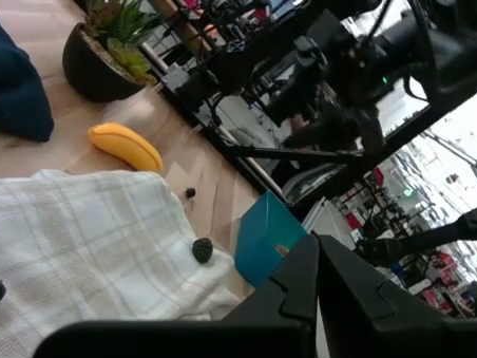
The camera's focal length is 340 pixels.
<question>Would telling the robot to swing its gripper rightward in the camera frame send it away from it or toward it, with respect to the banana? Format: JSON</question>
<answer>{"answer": "away from it"}</answer>
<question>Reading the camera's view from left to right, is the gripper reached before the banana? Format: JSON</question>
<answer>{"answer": "no"}</answer>
